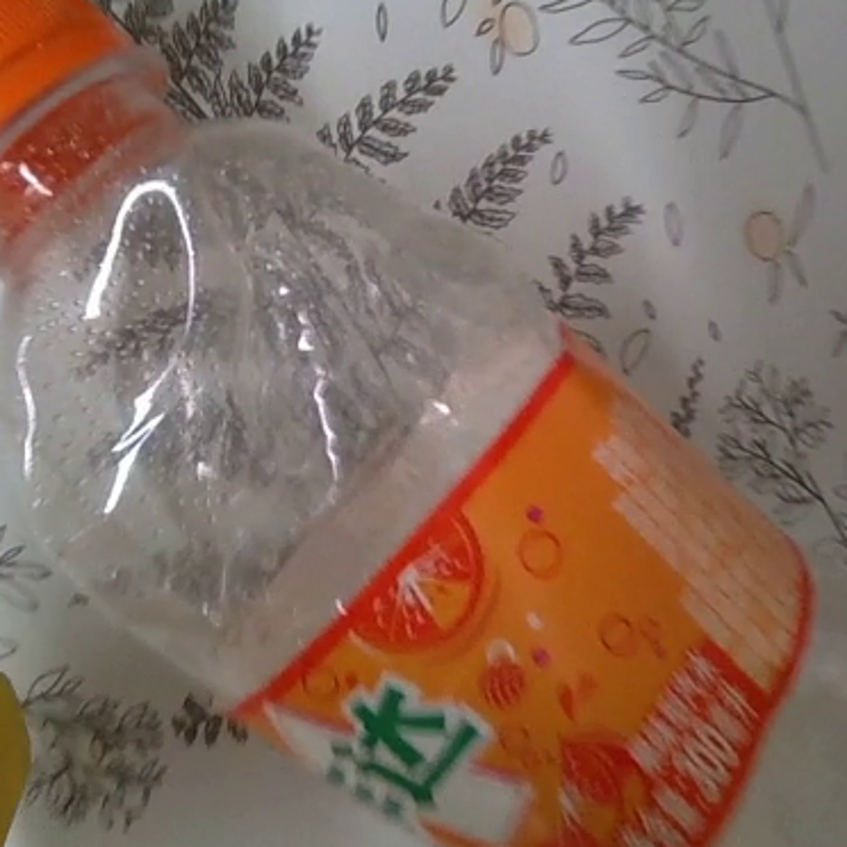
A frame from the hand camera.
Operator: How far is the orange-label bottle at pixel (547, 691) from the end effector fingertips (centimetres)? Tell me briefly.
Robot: The orange-label bottle at pixel (547, 691) is located 1.6 centimetres from the end effector's fingertips.
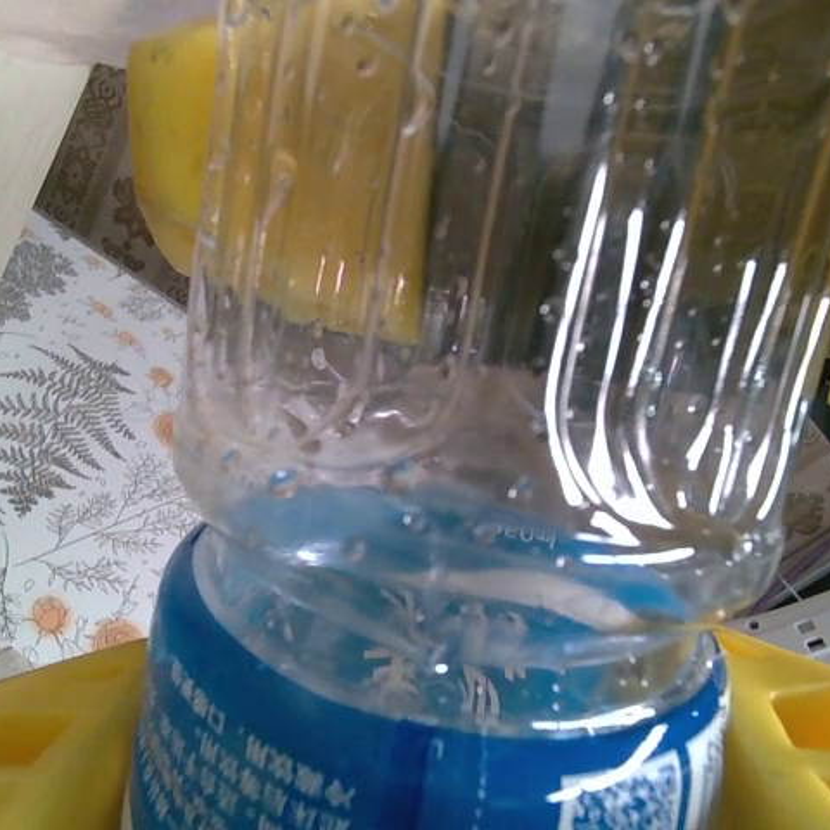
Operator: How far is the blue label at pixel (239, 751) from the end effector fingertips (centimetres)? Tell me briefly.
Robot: The blue label at pixel (239, 751) is located 4.2 centimetres from the end effector's fingertips.
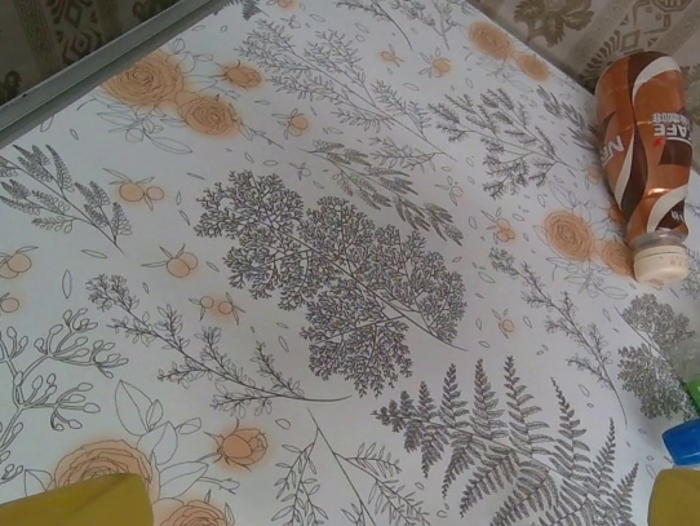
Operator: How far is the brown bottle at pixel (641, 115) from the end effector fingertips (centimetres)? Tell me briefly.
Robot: The brown bottle at pixel (641, 115) is located 34.4 centimetres from the end effector's fingertips.
